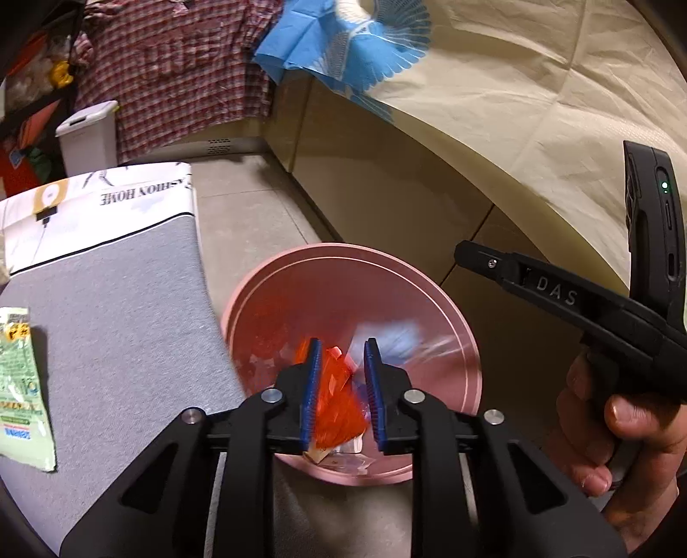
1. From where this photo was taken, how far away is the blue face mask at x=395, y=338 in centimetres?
~34.9 centimetres
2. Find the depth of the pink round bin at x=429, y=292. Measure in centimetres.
~30.5 centimetres
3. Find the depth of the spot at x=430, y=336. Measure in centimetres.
~30.6 centimetres
